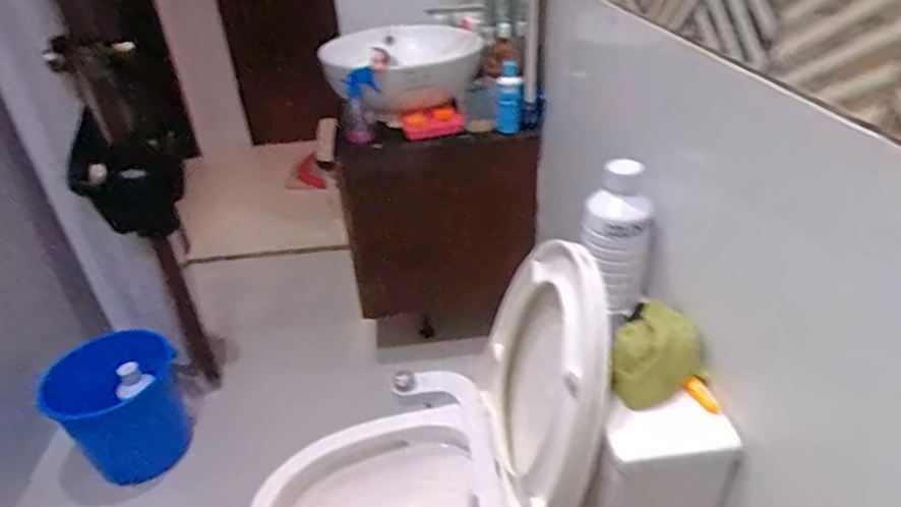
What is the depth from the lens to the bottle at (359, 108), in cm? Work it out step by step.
Edge pixels: (374, 47), (353, 143)
Physical size across the line of sight ≈ 23.6 cm
Size in the image = √((374 − 353)² + (143 − 47)²) = 98 px
Focal length ≈ 570 px
Depth = focal length × physical size ÷ size in the image = 570 × 23.6 ÷ 98 = 137.3 cm
